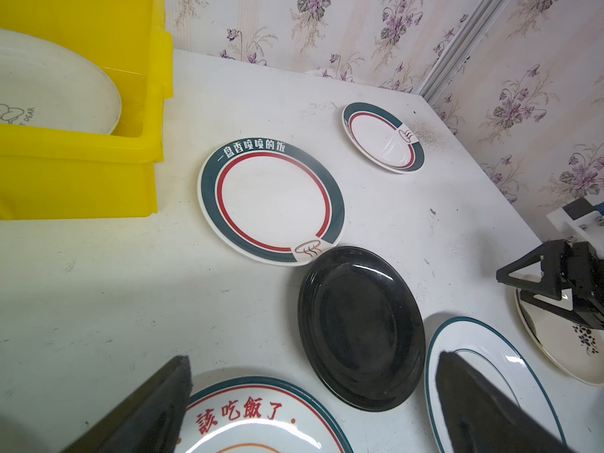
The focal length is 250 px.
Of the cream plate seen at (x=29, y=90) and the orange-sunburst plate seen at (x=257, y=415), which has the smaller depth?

the orange-sunburst plate

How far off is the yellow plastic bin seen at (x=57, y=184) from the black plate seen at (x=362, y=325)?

about 0.290 metres

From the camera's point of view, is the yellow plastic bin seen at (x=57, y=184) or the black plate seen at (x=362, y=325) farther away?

the black plate

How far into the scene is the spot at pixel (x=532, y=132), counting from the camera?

about 0.560 metres

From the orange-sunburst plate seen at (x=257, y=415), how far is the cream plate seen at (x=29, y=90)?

about 0.373 metres

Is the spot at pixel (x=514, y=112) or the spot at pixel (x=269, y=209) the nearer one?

the spot at pixel (x=269, y=209)

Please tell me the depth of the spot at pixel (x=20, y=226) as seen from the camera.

about 0.223 metres

